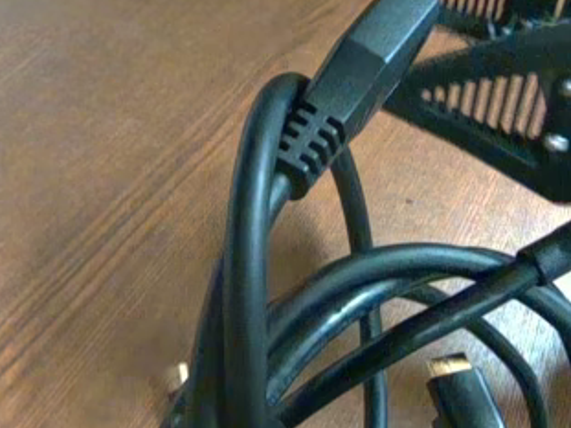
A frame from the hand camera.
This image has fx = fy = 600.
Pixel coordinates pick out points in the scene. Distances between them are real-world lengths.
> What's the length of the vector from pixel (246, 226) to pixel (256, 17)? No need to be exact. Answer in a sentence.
I'd say 47 cm.
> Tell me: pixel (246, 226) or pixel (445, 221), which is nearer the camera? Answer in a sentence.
Pixel (246, 226) is the nearer one.
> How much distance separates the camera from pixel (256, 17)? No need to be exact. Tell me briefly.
Depth: 53 cm.
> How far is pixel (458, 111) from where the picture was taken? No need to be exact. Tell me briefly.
Looks like 22 cm.
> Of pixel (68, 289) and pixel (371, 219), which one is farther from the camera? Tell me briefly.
pixel (371, 219)
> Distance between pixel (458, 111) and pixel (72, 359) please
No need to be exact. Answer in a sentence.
It comes to 23 cm.
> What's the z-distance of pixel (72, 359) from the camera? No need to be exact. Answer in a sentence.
Its depth is about 32 cm.
